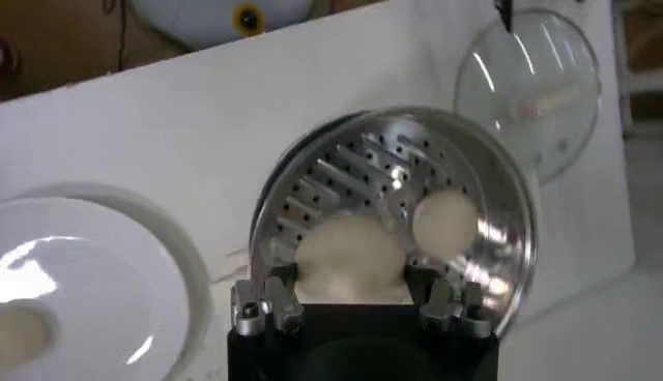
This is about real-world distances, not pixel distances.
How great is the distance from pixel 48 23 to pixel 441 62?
104.5 cm

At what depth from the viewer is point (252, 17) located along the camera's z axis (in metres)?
0.821

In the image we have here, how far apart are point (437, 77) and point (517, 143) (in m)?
0.182

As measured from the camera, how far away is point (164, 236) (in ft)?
1.553

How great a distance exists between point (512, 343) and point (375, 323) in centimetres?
58.5

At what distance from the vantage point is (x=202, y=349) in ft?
1.676

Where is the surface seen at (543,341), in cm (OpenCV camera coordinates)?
(36.5, 26.1, 58.9)

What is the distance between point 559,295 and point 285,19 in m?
0.858

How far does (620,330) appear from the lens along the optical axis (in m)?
0.566

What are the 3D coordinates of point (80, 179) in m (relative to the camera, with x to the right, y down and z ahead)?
(-0.334, -0.016, 0.439)

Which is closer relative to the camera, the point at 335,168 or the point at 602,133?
the point at 335,168

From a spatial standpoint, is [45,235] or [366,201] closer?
[366,201]

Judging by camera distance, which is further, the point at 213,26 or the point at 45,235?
the point at 213,26

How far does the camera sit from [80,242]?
44.4 cm

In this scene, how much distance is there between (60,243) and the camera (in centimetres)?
44.0

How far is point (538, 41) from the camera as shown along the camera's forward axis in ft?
1.818

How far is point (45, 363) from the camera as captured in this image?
0.460 m
